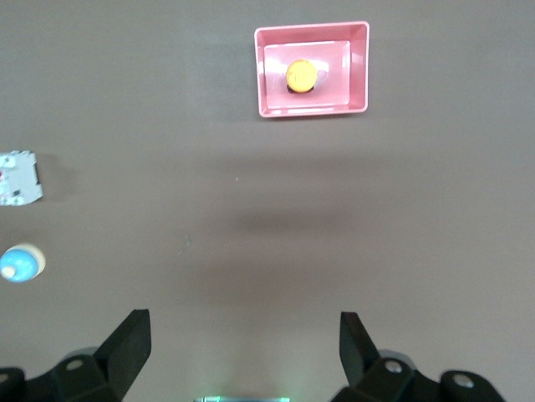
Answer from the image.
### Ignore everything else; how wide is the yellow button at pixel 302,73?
3.9 centimetres

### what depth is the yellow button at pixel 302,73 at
40.4 centimetres

